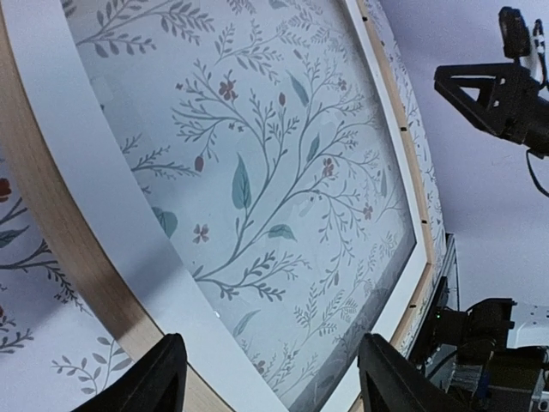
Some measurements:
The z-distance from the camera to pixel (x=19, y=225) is 9.1cm.
